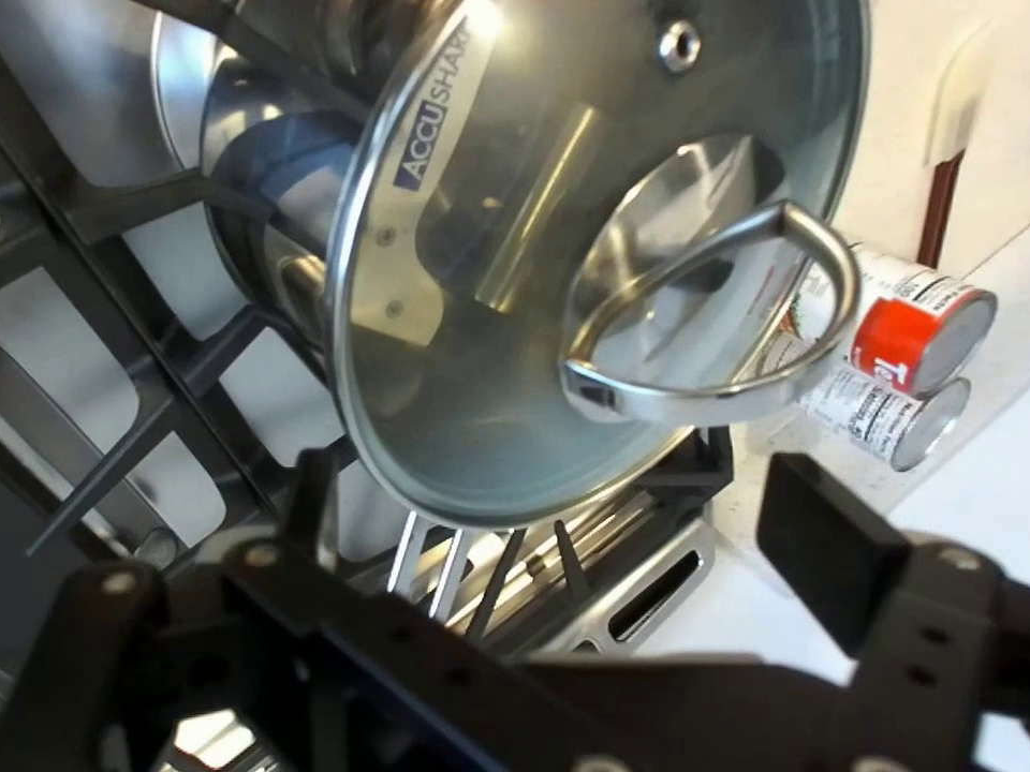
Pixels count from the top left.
required jaw opening for the metal loop handle near (719, 405) - 4 cm.
length of the metal loop handle near (719, 405) - 7 cm.
sensor-to-metal loop handle near (719, 405) distance - 17 cm.
